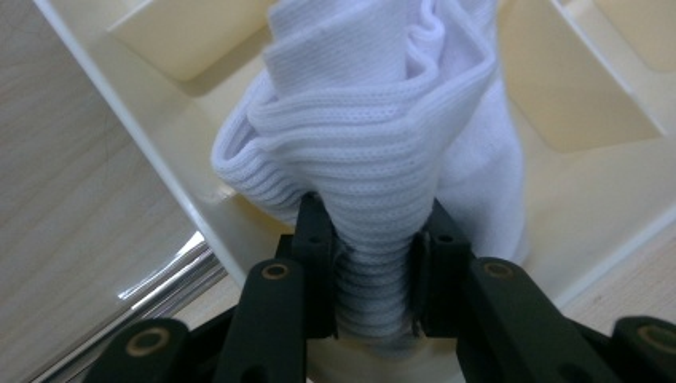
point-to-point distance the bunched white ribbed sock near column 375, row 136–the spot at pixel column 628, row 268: 15.0 centimetres
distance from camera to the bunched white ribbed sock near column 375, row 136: 6.9 centimetres
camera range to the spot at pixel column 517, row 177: 9.2 centimetres
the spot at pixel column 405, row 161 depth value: 7.1 centimetres
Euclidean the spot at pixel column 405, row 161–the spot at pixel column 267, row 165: 3.4 centimetres
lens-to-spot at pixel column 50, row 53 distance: 15.5 centimetres
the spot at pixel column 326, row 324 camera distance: 7.5 centimetres
